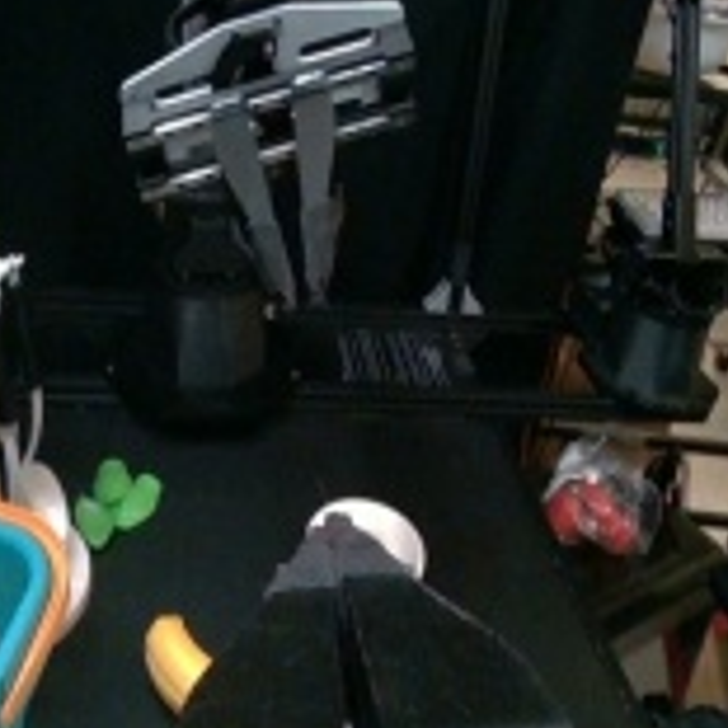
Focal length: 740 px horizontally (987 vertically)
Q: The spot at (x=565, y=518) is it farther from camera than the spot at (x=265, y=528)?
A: Yes.
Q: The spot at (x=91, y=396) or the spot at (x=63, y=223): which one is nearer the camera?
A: The spot at (x=91, y=396).
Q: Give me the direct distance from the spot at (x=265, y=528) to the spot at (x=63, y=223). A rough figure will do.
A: Roughly 47 cm.
